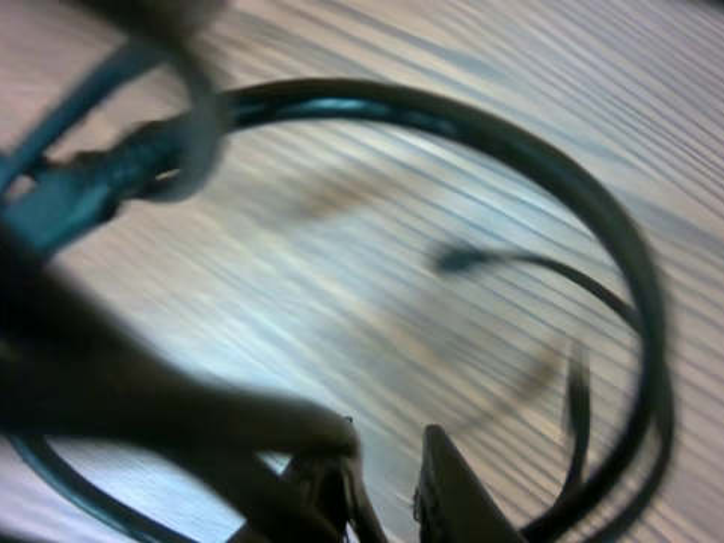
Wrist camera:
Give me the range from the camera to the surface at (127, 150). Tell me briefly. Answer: Depth: 9.2 inches.
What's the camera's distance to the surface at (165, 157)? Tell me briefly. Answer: Around 9.2 inches.
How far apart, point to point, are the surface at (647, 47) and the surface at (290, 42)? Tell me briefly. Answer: Straight line: 6.3 inches.
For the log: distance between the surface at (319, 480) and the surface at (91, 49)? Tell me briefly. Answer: roughly 9.5 inches
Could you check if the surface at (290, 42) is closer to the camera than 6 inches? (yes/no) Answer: no
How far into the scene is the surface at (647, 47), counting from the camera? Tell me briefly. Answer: I'd estimate 8.2 inches.
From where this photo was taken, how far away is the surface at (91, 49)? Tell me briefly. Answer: 9.2 inches from the camera.
